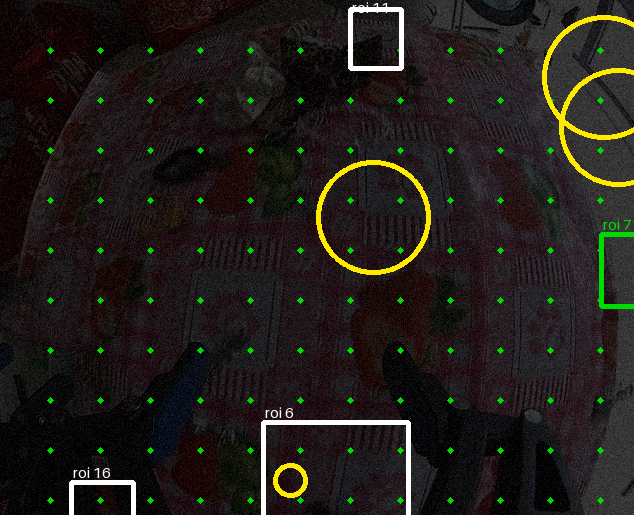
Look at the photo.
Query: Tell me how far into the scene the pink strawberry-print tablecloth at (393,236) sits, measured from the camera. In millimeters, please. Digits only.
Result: 201
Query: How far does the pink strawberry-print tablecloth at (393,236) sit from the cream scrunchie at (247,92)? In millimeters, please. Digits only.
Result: 184
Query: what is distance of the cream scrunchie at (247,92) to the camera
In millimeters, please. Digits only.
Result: 225
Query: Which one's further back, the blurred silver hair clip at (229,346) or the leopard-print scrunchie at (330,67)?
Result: leopard-print scrunchie
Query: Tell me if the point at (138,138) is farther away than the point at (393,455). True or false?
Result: True.
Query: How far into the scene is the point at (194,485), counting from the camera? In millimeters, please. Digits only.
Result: 156
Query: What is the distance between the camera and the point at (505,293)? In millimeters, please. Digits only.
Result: 177
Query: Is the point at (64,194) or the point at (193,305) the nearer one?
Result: point at (193,305)
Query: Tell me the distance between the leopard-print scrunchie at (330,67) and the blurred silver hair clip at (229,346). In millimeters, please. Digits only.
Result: 263
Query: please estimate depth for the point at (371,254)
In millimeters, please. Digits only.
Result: 200
